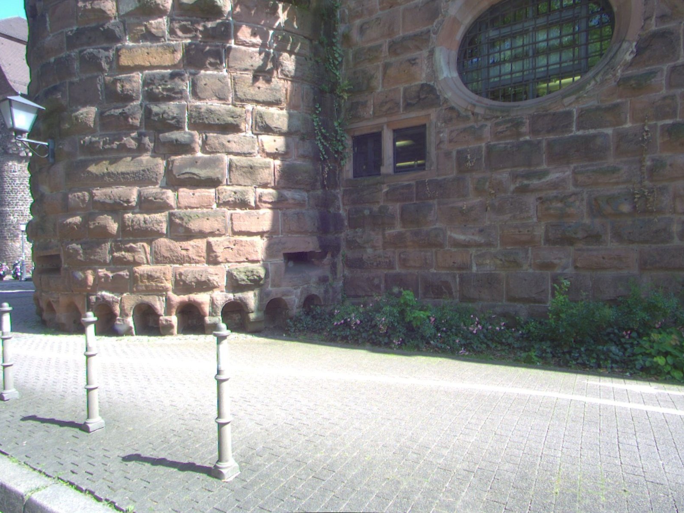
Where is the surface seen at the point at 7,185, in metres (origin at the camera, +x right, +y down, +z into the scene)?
(-27.87, -5.66, 34.50)

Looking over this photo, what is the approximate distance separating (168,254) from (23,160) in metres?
37.5

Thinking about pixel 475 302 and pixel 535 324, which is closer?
pixel 535 324

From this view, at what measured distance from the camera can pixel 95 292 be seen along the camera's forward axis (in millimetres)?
6836

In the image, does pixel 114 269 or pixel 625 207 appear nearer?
pixel 625 207

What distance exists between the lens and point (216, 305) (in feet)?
22.3

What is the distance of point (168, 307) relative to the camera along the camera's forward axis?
264 inches

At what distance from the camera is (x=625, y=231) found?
5.90 metres

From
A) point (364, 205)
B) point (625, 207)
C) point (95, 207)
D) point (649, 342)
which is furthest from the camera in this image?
point (364, 205)

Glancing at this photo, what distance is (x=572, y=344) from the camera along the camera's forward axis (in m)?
5.20

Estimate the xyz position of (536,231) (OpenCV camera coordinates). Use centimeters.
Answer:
(295, -37, 645)

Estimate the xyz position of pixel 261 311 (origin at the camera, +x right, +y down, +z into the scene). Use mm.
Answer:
(-1355, 884, 7052)

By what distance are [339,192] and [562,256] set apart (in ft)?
12.9

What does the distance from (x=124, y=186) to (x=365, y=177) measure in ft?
13.8

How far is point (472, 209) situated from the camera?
6917 mm

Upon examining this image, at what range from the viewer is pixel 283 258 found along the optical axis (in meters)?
7.26

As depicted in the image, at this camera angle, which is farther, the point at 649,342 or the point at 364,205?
the point at 364,205

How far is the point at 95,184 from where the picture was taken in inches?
268

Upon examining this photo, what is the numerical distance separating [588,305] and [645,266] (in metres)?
1.07

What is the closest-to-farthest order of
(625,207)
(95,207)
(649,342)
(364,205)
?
(649,342) < (625,207) < (95,207) < (364,205)

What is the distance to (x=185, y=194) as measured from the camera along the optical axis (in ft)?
22.0

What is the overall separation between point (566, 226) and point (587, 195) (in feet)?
1.64

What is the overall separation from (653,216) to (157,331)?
7.63 meters
